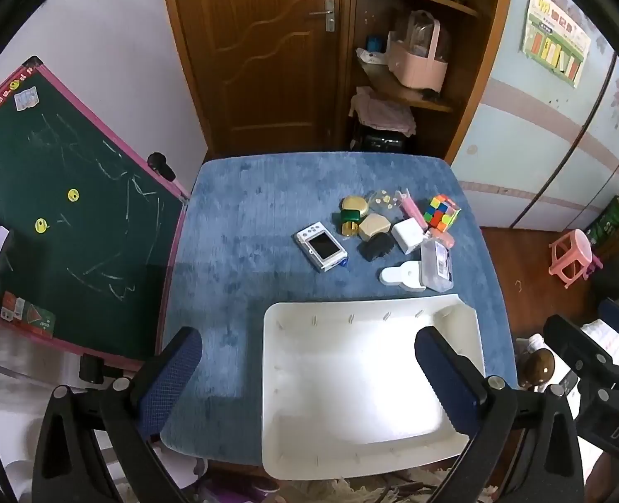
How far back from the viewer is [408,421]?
0.32 m

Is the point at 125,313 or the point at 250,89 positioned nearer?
the point at 125,313

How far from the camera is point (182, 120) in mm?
1147

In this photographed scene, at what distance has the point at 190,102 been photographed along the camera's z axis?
118.4 cm

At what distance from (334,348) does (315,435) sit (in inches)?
5.77

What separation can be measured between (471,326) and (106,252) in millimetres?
712

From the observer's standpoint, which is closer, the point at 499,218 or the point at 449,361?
the point at 449,361

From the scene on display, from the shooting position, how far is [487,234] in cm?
130.2

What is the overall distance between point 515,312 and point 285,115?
1.77 m

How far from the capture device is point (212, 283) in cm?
44.2

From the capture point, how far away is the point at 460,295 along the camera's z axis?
425mm

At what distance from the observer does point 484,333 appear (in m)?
0.38

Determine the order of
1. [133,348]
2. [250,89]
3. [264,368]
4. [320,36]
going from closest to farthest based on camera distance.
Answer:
1. [264,368]
2. [133,348]
3. [320,36]
4. [250,89]

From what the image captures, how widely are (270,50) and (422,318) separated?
1.37m

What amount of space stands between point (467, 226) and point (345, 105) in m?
1.12

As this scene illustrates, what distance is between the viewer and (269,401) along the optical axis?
0.971ft

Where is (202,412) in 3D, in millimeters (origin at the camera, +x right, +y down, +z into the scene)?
(-174, 262, 328)

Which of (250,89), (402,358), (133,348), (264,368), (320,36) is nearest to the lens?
(264,368)

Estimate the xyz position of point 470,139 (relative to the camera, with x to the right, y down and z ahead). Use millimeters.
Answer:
(635, -444, 788)

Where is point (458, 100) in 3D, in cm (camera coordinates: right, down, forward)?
(53.5, -54.1, 67.9)

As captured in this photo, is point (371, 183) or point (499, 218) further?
point (499, 218)

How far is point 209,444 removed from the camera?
0.987 feet

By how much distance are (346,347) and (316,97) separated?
53.89 inches
